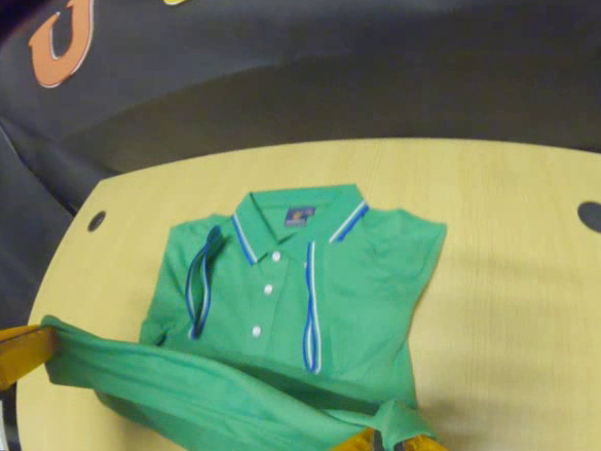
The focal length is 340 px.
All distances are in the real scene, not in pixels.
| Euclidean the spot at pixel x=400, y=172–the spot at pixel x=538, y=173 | 19 centimetres. |
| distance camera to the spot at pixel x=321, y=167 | 47 centimetres. |
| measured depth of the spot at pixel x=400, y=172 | 42 centimetres. |
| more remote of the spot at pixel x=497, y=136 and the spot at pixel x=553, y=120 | The spot at pixel x=497, y=136. |
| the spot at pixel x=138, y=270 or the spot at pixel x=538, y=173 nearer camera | The spot at pixel x=538, y=173. |
